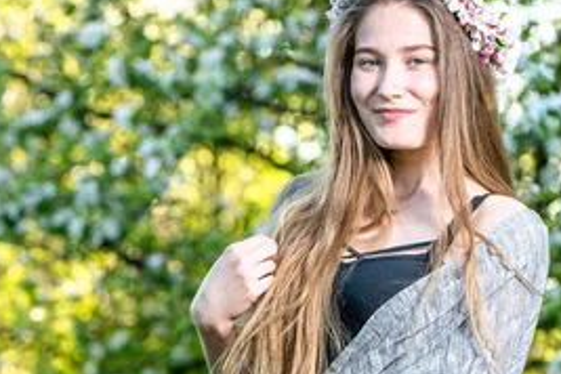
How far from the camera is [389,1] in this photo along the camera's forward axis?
2612mm

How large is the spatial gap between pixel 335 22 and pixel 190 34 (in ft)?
6.24

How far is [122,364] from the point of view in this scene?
4.69m

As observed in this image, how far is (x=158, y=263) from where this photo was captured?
456cm

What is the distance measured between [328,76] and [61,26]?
2.65m

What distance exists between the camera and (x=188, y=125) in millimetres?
4383

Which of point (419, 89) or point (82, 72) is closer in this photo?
point (419, 89)

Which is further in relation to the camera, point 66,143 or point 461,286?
point 66,143

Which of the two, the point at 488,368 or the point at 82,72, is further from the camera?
the point at 82,72

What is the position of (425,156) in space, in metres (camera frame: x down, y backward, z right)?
(-0.05, -2.59, 0.24)

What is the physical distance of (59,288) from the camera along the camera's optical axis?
501 cm

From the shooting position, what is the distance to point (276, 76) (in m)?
4.46

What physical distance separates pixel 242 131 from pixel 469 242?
2426mm

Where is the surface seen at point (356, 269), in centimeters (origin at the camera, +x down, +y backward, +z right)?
(13, -244, 12)

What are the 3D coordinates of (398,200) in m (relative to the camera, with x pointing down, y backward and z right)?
(0.02, -2.58, 0.19)

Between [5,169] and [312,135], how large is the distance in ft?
3.06

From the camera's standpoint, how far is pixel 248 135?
475cm

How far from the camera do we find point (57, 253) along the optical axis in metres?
4.89

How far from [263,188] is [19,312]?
94 centimetres

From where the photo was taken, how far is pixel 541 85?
11.7ft

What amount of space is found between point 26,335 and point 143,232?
2.85 ft
